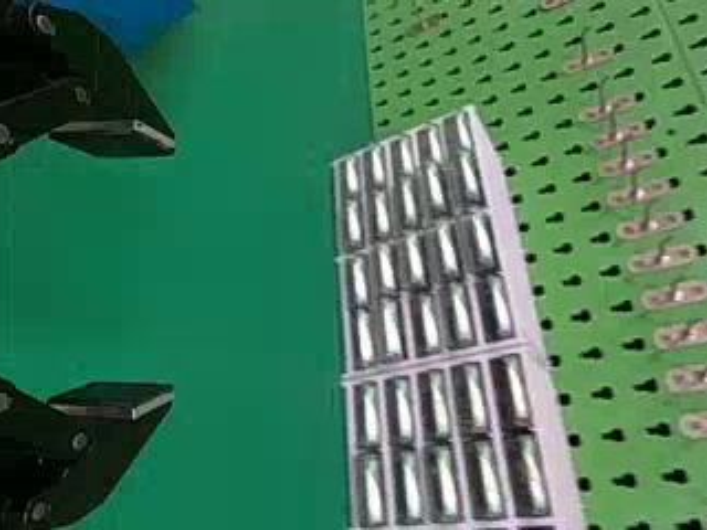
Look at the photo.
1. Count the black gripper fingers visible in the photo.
There are two black gripper fingers.
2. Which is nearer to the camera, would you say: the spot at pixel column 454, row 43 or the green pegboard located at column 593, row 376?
the green pegboard located at column 593, row 376
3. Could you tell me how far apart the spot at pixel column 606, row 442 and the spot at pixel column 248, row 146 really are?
54.0 cm
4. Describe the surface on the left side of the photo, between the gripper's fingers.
It is a plain, smooth green surface.
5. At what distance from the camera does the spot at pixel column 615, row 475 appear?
52.8 cm
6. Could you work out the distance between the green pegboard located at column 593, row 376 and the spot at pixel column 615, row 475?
11.5 cm
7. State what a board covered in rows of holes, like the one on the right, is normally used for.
Hanging tools or parts on hooks
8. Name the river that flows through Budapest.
The Danube
